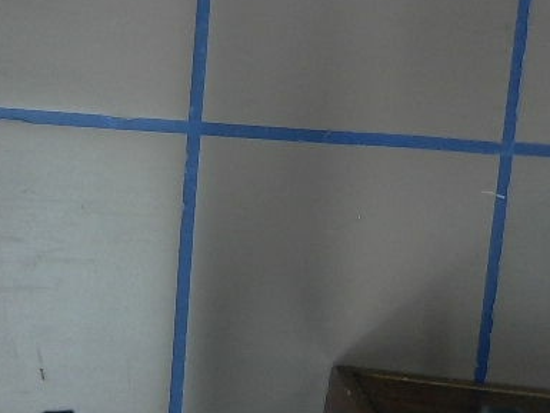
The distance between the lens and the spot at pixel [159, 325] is 50.4 cm.
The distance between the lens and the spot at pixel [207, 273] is 50.4 cm.
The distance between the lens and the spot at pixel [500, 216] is 52.9 cm.
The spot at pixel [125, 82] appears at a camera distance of 47.6 cm.
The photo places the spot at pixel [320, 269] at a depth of 51.5 cm.
